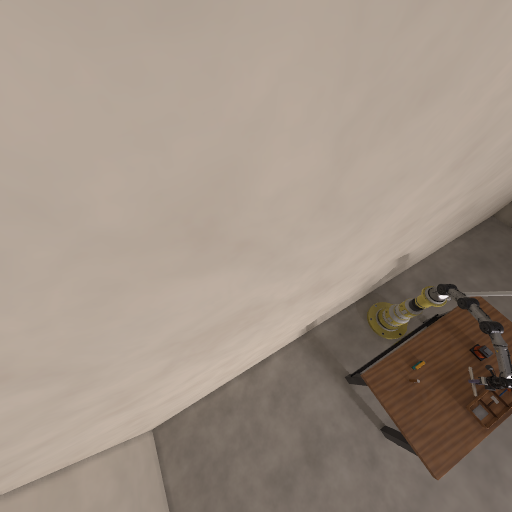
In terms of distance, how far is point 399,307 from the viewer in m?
2.046

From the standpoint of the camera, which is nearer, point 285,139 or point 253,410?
point 285,139

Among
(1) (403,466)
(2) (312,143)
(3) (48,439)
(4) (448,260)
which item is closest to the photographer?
(2) (312,143)

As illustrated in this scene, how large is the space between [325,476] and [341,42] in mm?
2777

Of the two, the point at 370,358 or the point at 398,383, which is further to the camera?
the point at 370,358

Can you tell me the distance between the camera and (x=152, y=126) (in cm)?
17.6

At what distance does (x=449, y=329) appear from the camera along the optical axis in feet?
5.562

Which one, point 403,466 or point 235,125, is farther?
point 403,466

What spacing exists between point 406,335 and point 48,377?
2728 millimetres

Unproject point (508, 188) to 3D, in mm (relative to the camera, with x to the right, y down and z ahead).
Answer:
(2005, -536, 1633)

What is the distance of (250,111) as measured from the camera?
0.679ft

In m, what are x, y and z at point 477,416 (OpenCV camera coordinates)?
(1.515, 1.098, 1.407)

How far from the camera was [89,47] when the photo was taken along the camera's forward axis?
0.129 m

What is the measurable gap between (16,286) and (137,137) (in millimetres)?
215

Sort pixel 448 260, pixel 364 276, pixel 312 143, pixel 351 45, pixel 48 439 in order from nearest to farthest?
pixel 351 45
pixel 312 143
pixel 48 439
pixel 364 276
pixel 448 260

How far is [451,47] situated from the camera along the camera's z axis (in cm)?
27.2

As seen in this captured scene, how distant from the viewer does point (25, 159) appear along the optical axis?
153 mm

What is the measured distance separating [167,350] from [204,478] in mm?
2210

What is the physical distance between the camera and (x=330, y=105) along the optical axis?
9.75 inches

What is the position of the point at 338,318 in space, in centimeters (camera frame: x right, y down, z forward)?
(100.3, 76.0, 250.2)

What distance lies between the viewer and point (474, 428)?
1.385 m

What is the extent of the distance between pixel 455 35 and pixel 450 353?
6.980ft

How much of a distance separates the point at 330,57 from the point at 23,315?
0.460 meters
